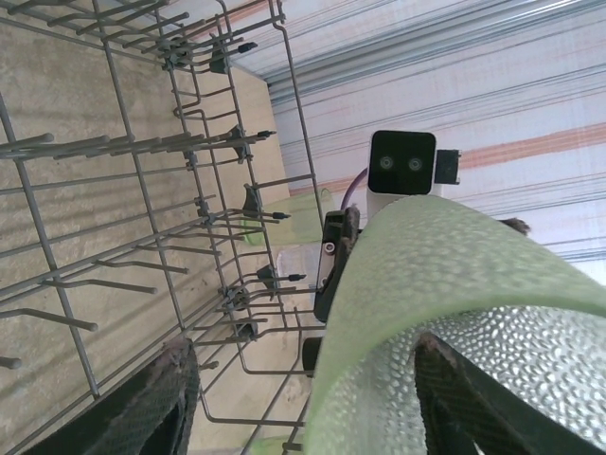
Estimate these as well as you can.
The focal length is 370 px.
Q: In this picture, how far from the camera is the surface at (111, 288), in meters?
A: About 0.344 meters.
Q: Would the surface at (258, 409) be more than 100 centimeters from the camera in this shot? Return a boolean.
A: False
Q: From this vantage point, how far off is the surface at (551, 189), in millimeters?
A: About 707 millimeters.
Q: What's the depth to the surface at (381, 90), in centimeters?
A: About 77.5 centimeters.
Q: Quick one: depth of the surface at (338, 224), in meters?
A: About 0.255 meters.
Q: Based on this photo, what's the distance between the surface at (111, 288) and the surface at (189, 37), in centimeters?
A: About 30.8 centimeters.
